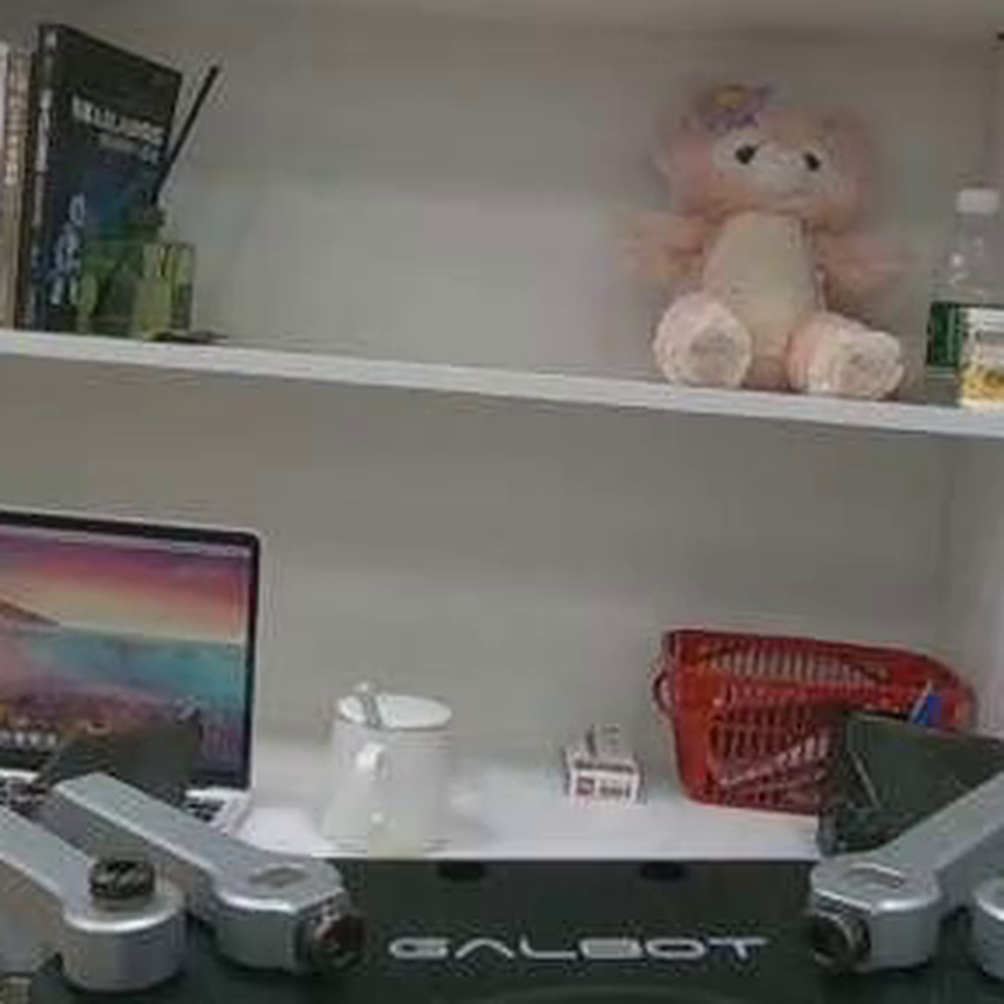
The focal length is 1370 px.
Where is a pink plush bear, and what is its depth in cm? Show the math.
Position in the image: (764, 257)
Endpoints: (638, 241), (872, 241)
Apparent size = 872 - 638 = 234 px
Real size ≈ 20.0 cm
Depth = focal length × real size / apparent size = 1370 × 20.0 / 234 = 117.1 cm
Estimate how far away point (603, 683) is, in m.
1.306
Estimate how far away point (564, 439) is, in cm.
129.7
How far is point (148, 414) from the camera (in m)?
1.338
